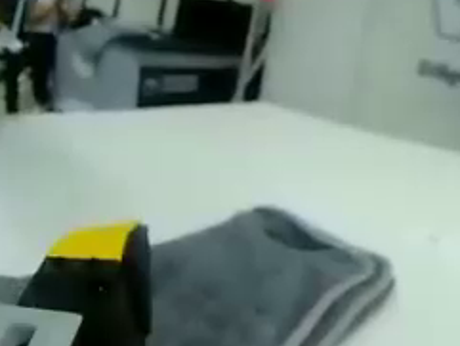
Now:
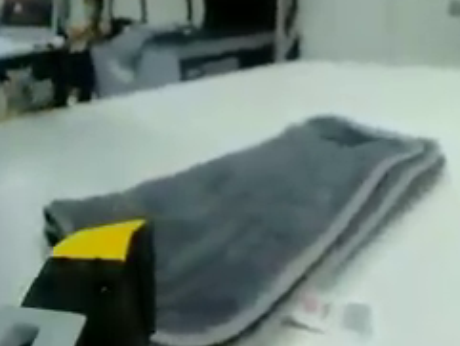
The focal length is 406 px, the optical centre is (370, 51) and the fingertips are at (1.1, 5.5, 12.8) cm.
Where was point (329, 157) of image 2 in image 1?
[276, 266]
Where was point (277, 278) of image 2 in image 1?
out of view
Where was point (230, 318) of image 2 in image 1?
out of view
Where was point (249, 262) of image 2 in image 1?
out of view
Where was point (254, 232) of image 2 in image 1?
out of view
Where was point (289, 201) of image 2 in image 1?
[232, 327]
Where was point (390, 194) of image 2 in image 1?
[334, 328]
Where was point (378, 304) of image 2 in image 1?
out of view
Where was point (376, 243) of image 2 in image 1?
out of view
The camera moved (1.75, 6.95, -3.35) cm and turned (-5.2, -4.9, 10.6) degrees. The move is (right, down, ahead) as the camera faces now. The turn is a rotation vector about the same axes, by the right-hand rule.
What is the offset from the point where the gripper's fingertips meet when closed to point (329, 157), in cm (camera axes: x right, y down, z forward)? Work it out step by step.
In image 1: (276, 266)
Lens distortion: too large to triangulate
Depth ≈ 37.3 cm
Right of the camera ≈ -3.9 cm
Down from the camera ≈ 10.1 cm
Offset = (right, down, depth) − fingertips = (-3.9, 10.1, 37.3) − (1.1, 5.5, 12.8) = (-5.0, 4.6, 24.5) cm
Between the fingers? no
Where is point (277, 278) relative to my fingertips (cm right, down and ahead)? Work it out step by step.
In image 1: out of view, so can't triangulate
Depth ≈ 18.6 cm
Right of the camera ≈ -4.9 cm
Down from the camera ≈ 12.0 cm
Offset = (right, down, depth) − fingertips = (-4.9, 12.0, 18.6) − (1.1, 5.5, 12.8) = (-6.0, 6.5, 5.8) cm
Between the fingers? no
